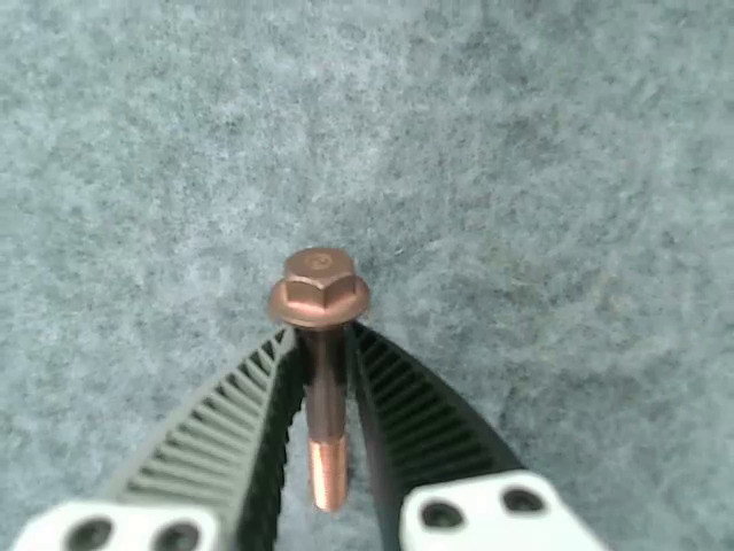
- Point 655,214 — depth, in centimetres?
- 15.1 centimetres.
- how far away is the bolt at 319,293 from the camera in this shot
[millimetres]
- 105 millimetres.
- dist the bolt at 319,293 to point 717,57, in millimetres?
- 140 millimetres.
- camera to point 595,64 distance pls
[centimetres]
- 14.9 centimetres.
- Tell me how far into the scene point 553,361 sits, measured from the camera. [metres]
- 0.148 metres.
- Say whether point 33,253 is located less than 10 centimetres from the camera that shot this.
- No.
